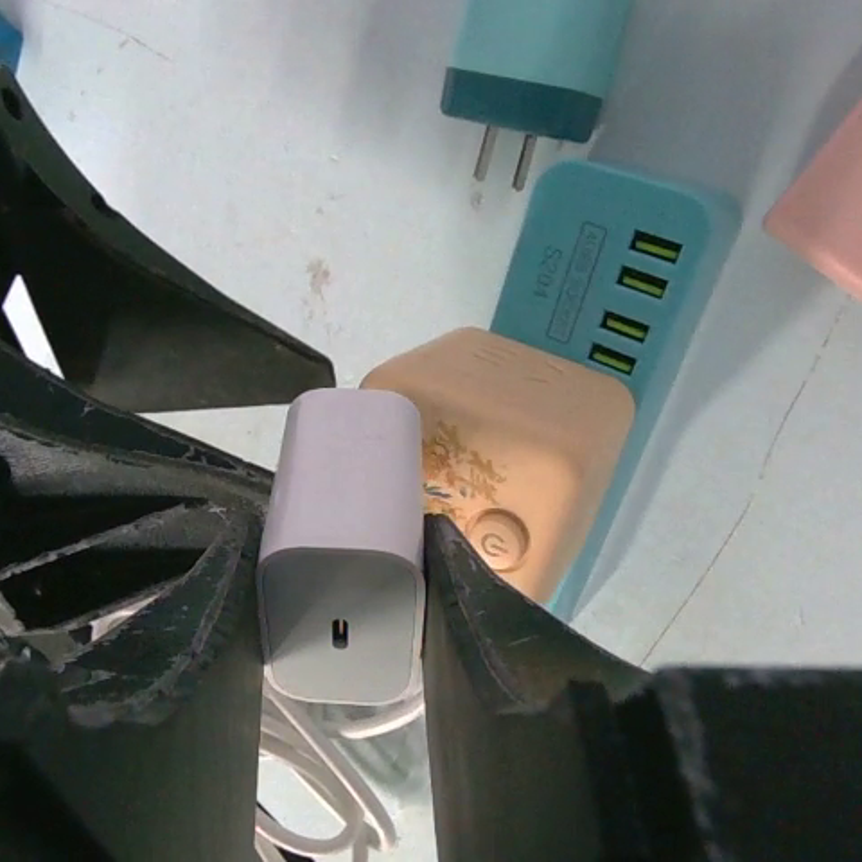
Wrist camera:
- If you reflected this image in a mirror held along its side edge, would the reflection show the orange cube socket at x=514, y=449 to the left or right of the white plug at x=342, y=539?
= left
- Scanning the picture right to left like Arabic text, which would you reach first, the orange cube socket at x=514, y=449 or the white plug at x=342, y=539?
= the orange cube socket
